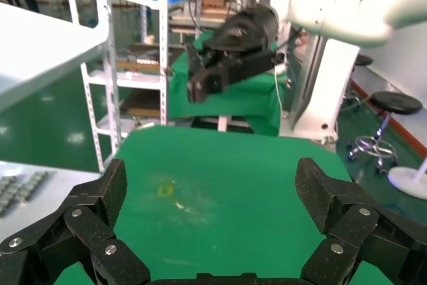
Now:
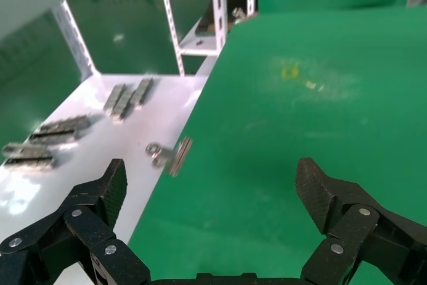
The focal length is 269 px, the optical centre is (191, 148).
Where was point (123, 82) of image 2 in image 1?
[13, 173]
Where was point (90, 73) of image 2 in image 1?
out of view
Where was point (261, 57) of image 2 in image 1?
[145, 171]
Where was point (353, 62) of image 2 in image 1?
[219, 185]
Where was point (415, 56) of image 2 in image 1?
[263, 184]
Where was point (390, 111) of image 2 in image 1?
[236, 238]
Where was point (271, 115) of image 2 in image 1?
[138, 237]
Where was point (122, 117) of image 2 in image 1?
[0, 215]
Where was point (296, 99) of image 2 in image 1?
[163, 220]
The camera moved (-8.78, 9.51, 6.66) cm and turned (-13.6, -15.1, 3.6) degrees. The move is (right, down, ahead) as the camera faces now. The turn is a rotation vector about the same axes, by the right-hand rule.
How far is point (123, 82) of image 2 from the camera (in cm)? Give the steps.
In image 1: (13, 173)
Lens distortion: small
Corrected for the turn = (13, 173) rotated by (13.6, 15.1, -3.6) degrees = (101, 117)
Disparity in y = 117 - 82 = 35 px
Pixels from centre = 117 - 148 = -31 px
Depth = (focal length · move down - pixels from centre · move ahead) / disparity = (269 · 9.51 - (-31) · 6.66) / 35 = (2558.19 - (-206.46)) / 35 = 2764.65 / 35 = 79.0 cm
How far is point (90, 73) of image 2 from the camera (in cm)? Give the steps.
In image 1: out of view, so can't triangulate
Depth by eye ≈ 84.9 cm
